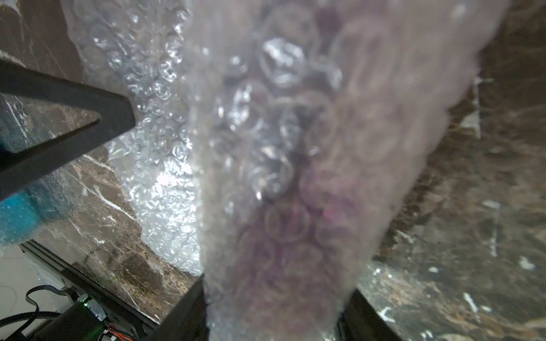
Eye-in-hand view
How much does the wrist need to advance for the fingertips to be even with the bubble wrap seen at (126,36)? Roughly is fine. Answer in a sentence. The bubble wrap seen at (126,36) lies ahead of the gripper tips, along the gripper axis, by 0.06 meters.
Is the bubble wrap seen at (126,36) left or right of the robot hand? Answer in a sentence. To bring the tool in line with the bubble wrap seen at (126,36), nudge it left.
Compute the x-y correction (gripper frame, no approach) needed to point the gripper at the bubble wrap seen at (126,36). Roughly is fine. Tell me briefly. Move the gripper 0.08 meters left and 0.10 meters up.
